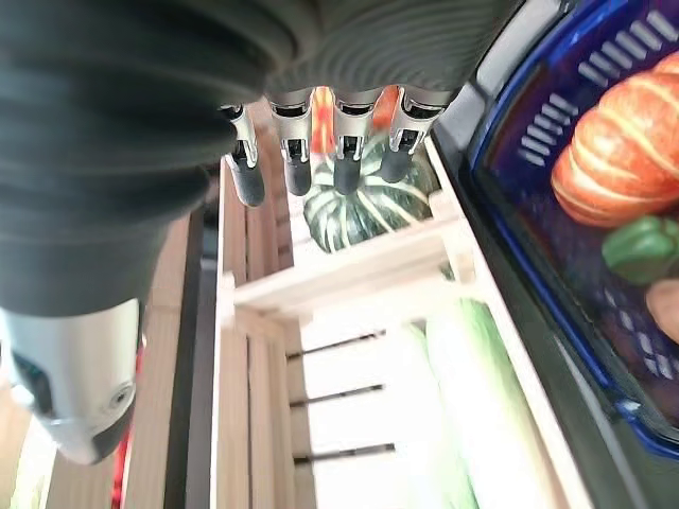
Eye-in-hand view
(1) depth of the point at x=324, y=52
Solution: Approx. 0.069 m
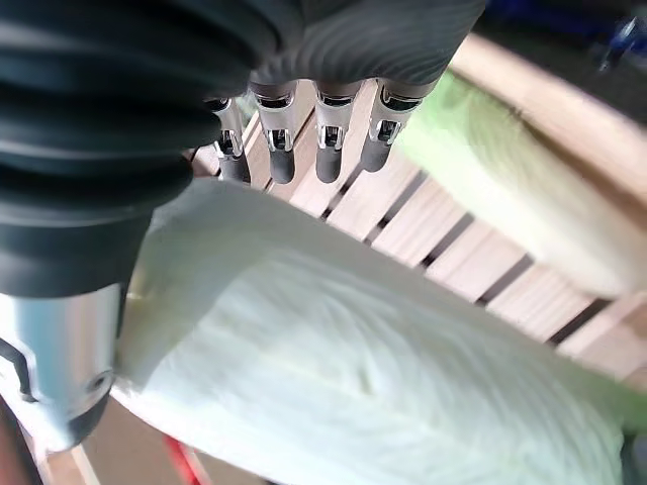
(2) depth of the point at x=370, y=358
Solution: Approx. 0.103 m
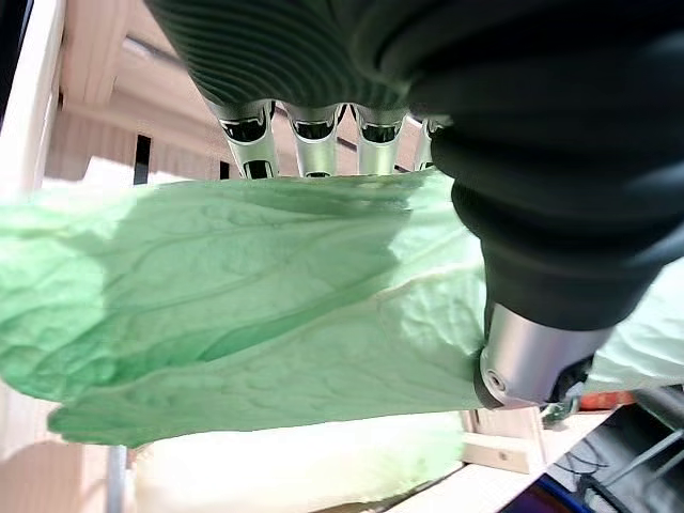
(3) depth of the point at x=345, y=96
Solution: Approx. 0.083 m
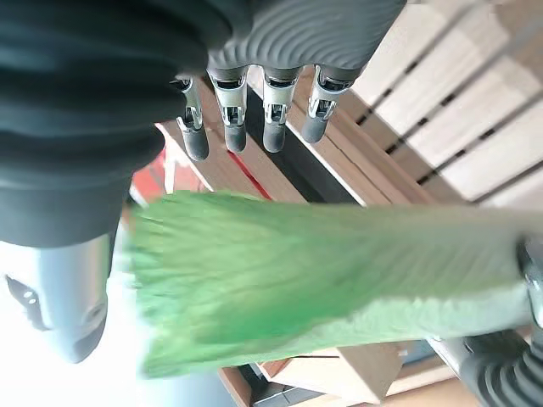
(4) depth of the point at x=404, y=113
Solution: Approx. 0.490 m
